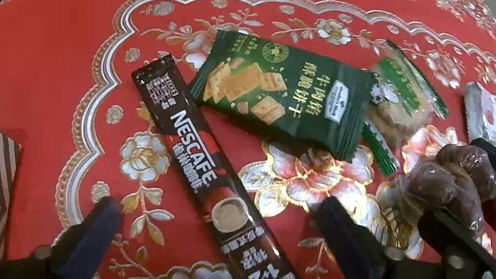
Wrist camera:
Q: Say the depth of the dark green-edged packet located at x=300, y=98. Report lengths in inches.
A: 4.7 in
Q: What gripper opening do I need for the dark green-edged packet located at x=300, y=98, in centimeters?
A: 4.9 cm
